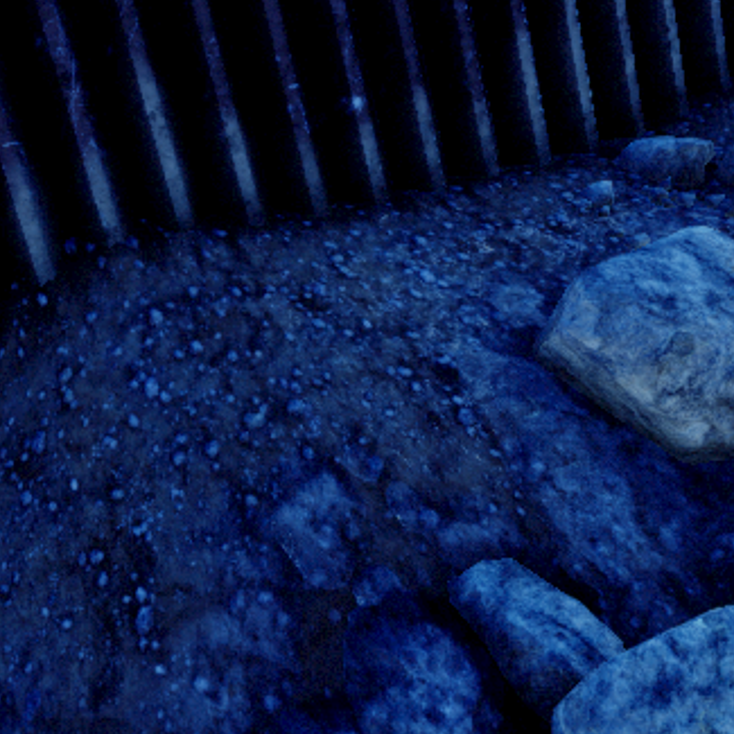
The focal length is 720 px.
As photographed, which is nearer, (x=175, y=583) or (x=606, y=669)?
(x=606, y=669)

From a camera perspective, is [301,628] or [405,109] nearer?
[301,628]

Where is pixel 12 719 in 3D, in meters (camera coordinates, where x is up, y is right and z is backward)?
(-1.57, -1.58, -2.86)

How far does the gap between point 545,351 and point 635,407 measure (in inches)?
24.0

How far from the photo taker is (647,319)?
328cm

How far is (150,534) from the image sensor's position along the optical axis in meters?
3.44

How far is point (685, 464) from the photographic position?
150 inches

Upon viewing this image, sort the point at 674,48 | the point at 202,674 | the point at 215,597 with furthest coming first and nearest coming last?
the point at 674,48
the point at 215,597
the point at 202,674

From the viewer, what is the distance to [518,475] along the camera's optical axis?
3.75 m

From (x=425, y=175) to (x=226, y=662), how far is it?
402cm

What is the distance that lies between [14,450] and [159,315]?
119 cm

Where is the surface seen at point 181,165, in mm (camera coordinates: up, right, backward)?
(1351, -1293, -4921)

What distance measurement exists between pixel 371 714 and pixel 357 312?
2.39m

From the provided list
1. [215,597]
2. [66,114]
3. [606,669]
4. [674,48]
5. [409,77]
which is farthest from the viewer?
[674,48]

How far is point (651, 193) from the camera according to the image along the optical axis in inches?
227

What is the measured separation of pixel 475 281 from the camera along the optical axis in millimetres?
4875

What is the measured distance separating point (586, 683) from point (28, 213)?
4.01m

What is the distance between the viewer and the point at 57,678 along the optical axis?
9.77ft

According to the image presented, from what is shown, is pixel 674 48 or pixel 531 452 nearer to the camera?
pixel 531 452

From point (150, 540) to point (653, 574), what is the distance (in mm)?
2314

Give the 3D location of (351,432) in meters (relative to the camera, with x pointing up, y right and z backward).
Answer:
(-0.36, -0.11, -3.86)

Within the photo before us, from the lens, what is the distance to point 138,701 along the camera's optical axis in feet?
9.55

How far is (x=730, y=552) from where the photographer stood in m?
3.39
